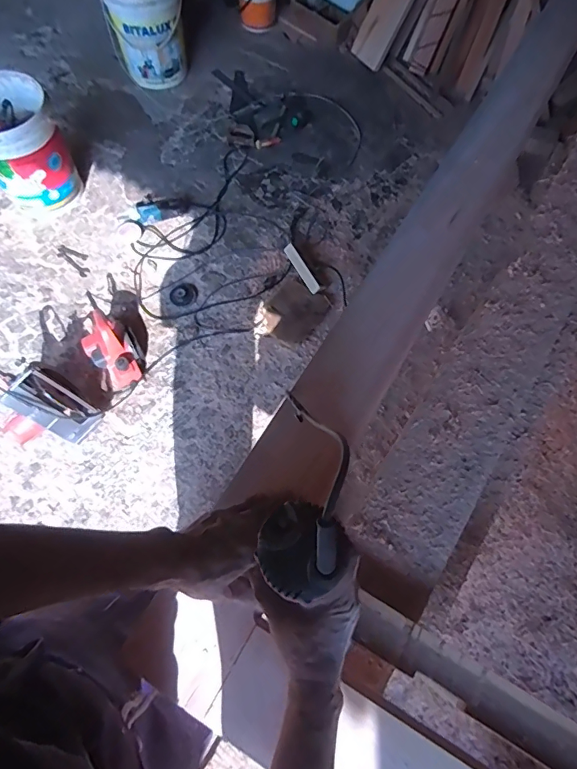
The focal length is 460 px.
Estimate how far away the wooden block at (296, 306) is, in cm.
156.2
